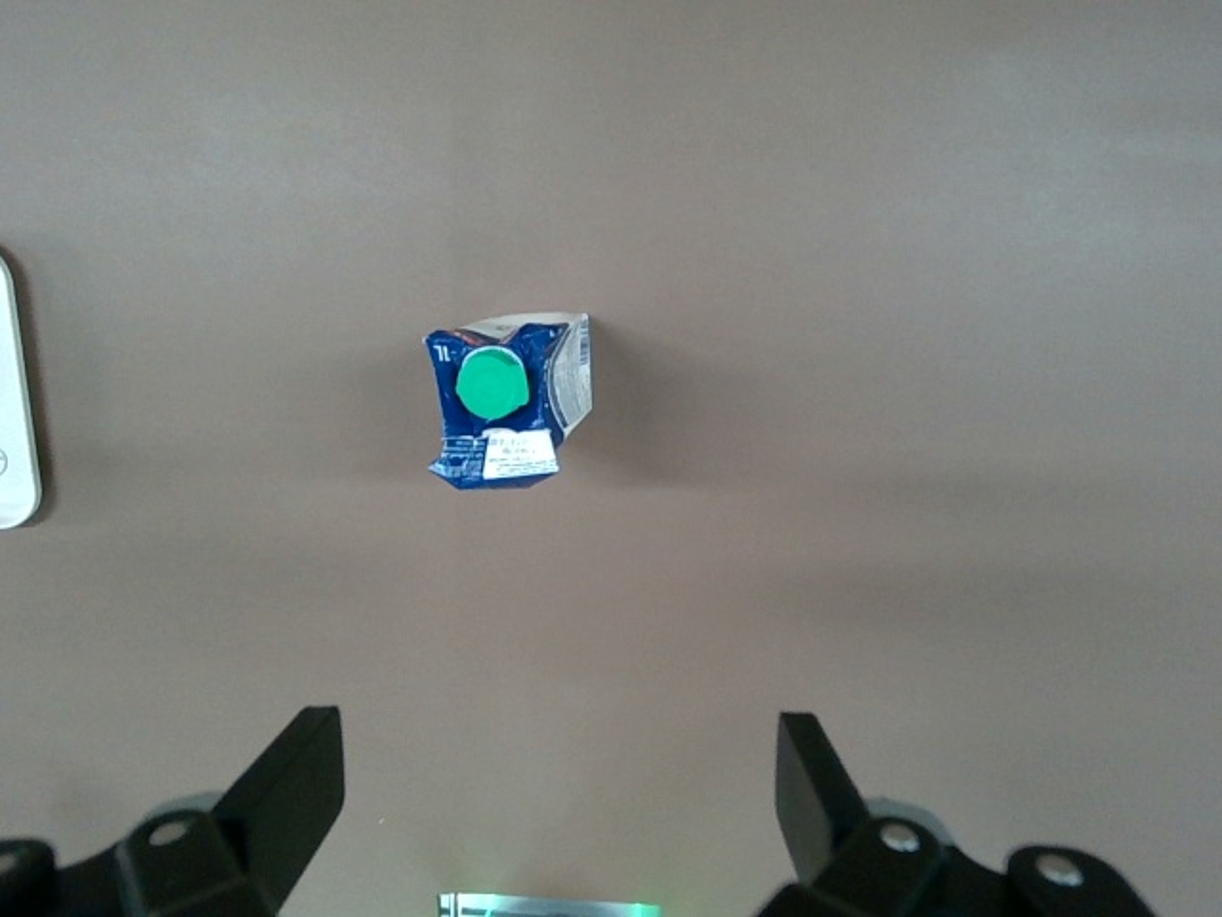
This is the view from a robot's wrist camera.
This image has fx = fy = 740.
will need to grip the green cap at column 493, row 386, how wide is it
[cm] No need to be exact. Just the number. Answer: 3
From this vantage point, how far off is the green cap at column 493, row 386, in cm? No need to be exact. Just the number. Answer: 34
